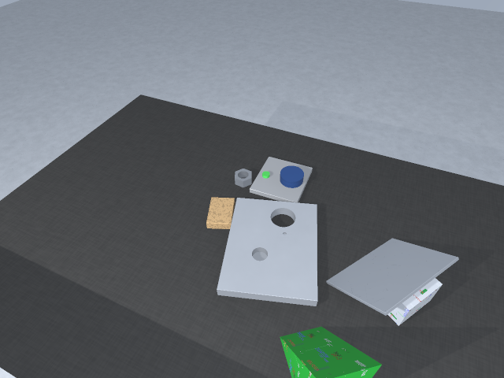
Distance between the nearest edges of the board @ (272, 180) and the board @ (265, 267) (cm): 0.6
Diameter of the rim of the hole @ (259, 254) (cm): 2.5
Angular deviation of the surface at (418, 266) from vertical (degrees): 57
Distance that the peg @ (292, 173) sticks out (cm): 1.7
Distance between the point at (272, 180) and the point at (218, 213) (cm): 12.9
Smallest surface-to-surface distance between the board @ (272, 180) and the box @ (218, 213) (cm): 3.9
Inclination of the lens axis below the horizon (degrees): 45
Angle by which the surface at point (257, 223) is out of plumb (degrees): 90
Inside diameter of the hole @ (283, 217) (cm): 4.2
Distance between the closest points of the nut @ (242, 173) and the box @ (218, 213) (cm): 4.3
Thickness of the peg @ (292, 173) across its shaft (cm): 4.5
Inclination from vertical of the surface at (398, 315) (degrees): 0
